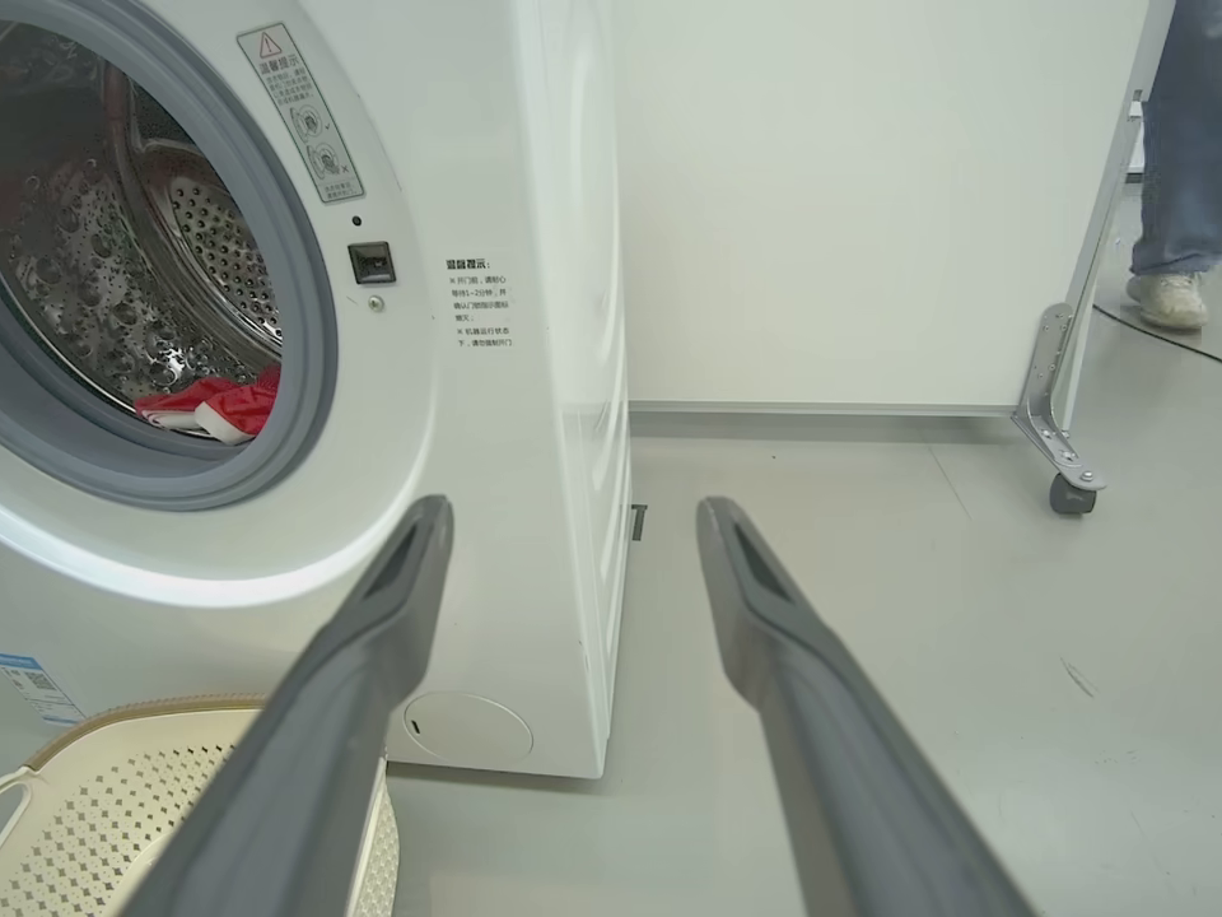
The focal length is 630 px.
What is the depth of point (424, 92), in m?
0.258
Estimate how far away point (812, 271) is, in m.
0.820
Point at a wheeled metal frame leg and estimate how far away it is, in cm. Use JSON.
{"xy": [1078, 482], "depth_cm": 77.1}
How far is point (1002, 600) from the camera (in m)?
0.699
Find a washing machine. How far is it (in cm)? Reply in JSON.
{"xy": [99, 201], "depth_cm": 62.4}
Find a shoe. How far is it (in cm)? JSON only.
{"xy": [1164, 294], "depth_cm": 118.6}
